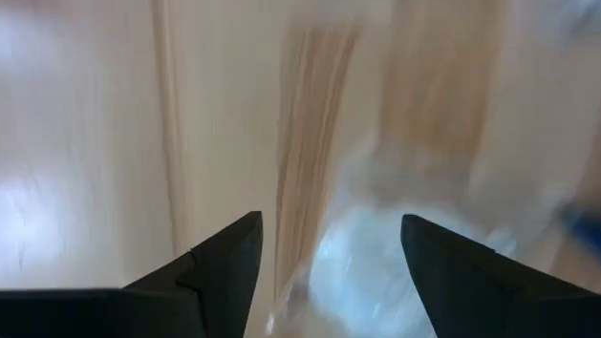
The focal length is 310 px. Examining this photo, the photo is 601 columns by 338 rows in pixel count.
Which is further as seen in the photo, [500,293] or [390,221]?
[390,221]

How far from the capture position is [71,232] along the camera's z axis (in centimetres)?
17.3

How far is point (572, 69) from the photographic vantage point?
119 mm

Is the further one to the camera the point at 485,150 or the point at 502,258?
the point at 485,150

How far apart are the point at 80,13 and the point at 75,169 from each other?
0.248 feet

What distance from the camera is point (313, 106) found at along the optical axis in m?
0.14

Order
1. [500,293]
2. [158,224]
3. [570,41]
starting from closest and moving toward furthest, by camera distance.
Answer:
1. [500,293]
2. [570,41]
3. [158,224]

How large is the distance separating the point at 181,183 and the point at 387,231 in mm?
104

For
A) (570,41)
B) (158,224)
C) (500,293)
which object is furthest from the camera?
(158,224)

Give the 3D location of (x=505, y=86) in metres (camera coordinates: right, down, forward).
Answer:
(0.083, -0.034, 0.123)

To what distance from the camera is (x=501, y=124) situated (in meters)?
0.13

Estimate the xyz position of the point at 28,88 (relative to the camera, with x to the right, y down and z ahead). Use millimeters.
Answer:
(-133, -40, 152)

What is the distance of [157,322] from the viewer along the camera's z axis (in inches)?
1.77

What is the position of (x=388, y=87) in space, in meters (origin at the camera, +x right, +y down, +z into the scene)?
(0.037, -0.034, 0.130)

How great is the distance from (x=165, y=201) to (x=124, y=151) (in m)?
0.03

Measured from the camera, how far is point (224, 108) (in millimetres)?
142

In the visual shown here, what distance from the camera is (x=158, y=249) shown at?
0.550ft

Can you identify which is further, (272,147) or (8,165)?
(8,165)

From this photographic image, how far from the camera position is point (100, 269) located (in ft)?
0.58

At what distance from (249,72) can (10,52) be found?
0.385 ft

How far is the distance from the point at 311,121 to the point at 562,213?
0.12 meters

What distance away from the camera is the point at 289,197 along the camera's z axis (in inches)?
5.87

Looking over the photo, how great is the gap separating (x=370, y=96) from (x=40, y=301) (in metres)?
0.12
